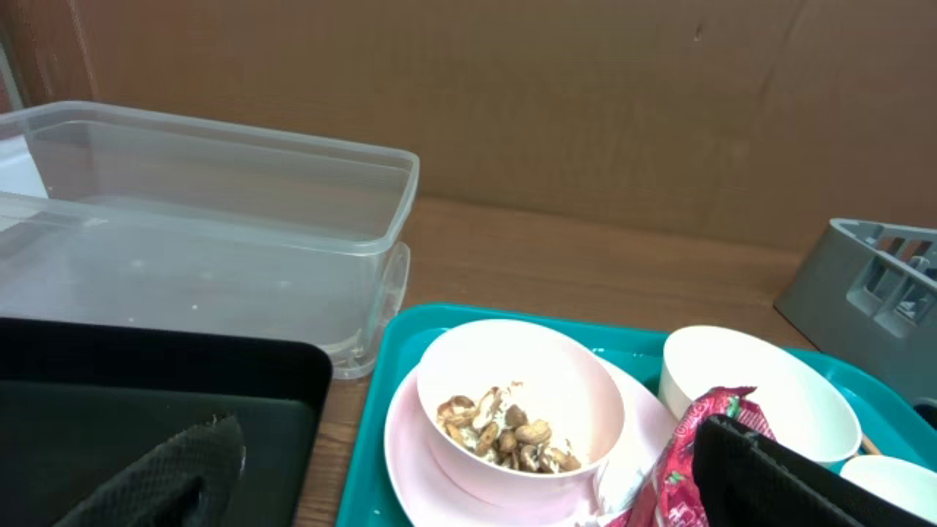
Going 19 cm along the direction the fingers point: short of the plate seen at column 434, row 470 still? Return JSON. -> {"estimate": false}
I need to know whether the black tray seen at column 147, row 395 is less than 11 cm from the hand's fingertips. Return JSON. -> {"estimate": false}
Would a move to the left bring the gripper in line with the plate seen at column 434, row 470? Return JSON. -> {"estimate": true}
